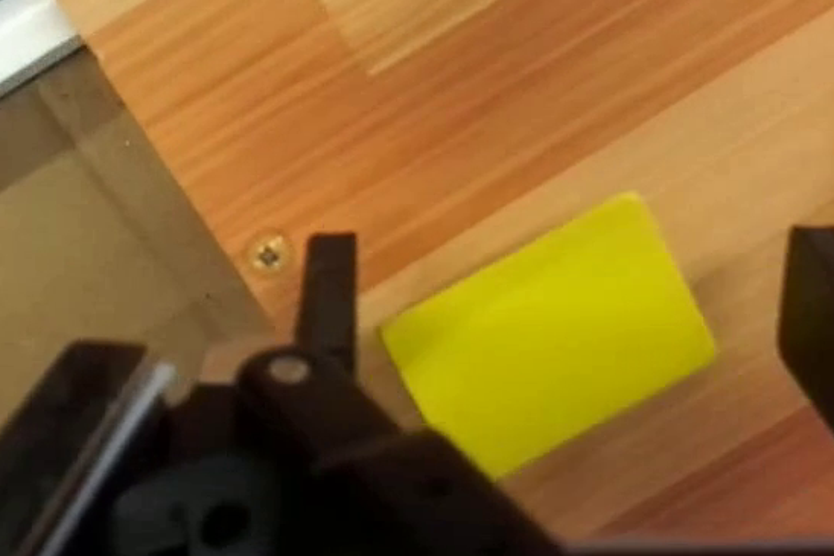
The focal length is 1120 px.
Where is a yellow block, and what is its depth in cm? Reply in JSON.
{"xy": [550, 335], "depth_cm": 19.0}
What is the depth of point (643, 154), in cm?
19.1
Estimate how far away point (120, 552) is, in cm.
11.0
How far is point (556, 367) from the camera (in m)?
0.191
